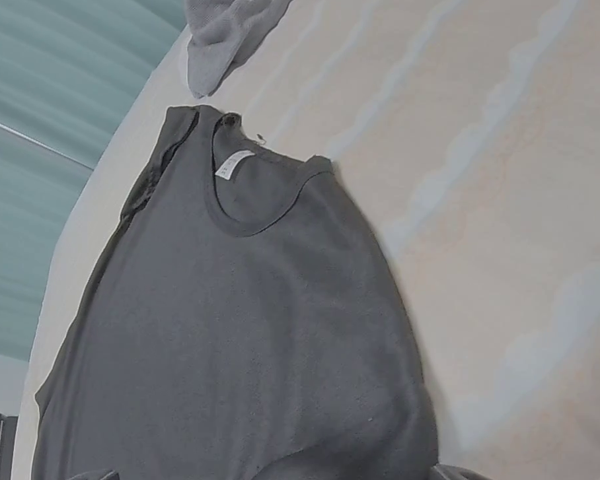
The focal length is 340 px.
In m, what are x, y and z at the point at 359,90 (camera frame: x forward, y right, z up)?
(0.219, 0.039, 0.098)

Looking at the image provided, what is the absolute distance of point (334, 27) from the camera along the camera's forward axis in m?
0.283

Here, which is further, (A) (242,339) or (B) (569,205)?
(A) (242,339)

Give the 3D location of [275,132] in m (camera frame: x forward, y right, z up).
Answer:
(0.270, -0.018, 0.085)

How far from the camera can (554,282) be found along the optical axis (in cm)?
10.0

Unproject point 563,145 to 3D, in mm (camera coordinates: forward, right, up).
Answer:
(115, 101, 40)

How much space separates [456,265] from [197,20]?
0.439 meters

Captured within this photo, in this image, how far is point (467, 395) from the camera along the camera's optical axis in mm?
103

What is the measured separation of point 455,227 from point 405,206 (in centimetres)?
2.8

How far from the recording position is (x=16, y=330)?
5.936 ft

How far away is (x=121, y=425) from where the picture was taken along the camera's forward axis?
245mm

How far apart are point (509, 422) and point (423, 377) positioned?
0.034 metres

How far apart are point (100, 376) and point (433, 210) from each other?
363mm

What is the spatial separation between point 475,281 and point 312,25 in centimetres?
29.9

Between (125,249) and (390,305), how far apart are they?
38.6 cm

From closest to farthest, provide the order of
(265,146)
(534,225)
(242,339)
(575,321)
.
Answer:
(575,321)
(534,225)
(242,339)
(265,146)

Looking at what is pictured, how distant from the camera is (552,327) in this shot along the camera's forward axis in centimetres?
9.5

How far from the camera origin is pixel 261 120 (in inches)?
11.63

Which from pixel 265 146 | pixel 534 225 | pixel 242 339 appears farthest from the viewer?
pixel 265 146

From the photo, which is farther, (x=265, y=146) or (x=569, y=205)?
(x=265, y=146)

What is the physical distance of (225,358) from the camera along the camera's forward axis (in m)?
0.188

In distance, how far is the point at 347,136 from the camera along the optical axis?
20.8 centimetres

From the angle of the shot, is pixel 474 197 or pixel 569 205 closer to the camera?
pixel 569 205
